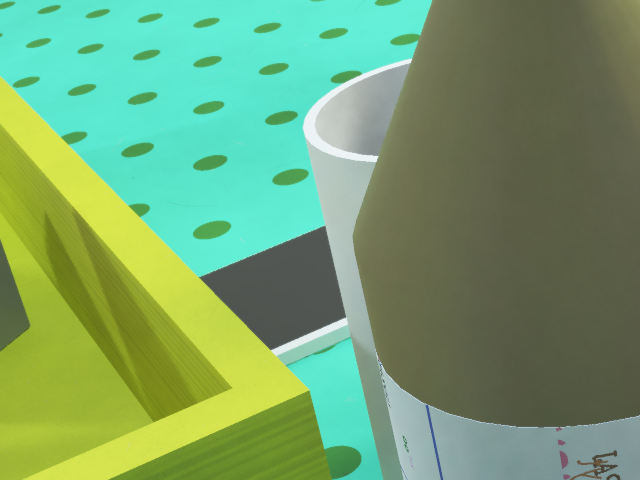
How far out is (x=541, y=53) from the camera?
0.657 ft

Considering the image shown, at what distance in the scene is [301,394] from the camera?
31.8 centimetres

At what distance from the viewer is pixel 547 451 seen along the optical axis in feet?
0.697

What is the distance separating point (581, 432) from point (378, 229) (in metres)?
0.044

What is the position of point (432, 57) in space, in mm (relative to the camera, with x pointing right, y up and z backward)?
(17, 28, -211)

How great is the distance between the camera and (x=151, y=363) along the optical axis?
0.416 metres

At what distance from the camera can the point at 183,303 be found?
0.368 meters

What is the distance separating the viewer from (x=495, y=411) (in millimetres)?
213

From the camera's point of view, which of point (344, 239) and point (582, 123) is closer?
point (582, 123)

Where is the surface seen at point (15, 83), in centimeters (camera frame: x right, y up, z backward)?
(-17.7, 9.1, -80.8)

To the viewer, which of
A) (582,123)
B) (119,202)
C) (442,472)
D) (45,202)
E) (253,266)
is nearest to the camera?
(582,123)

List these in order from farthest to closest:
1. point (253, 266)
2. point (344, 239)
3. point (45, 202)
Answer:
1. point (253, 266)
2. point (45, 202)
3. point (344, 239)

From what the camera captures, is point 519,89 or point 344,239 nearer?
point 519,89

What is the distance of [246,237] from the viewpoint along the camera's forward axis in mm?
567

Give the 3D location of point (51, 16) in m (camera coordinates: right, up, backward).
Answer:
(-0.177, 0.147, -0.918)

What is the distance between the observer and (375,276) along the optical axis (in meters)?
0.220

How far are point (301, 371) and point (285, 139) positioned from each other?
0.204 meters

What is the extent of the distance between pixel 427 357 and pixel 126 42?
647 millimetres

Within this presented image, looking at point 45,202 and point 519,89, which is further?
point 45,202

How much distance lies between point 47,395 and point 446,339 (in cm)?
29.7

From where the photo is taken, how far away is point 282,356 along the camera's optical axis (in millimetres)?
469

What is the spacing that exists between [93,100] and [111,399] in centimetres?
31.5

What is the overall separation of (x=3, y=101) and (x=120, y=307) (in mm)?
152
